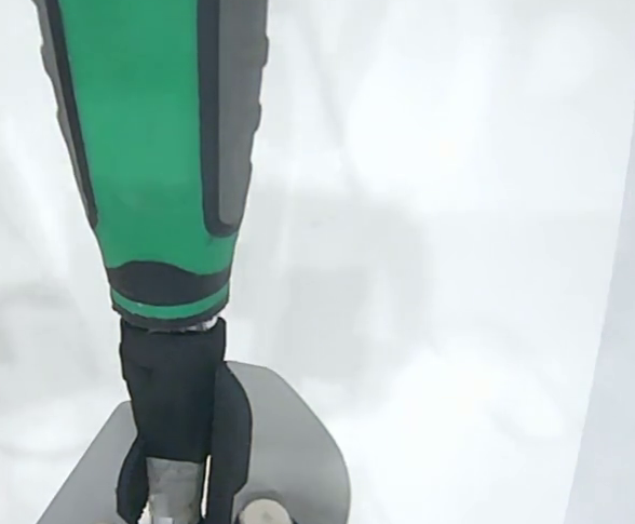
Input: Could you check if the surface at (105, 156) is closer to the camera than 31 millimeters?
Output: no
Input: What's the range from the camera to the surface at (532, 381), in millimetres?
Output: about 176 millimeters
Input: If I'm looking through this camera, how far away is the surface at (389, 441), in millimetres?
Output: about 185 millimeters
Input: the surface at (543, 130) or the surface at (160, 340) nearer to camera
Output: the surface at (160, 340)
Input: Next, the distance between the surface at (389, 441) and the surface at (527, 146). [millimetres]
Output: about 101 millimeters
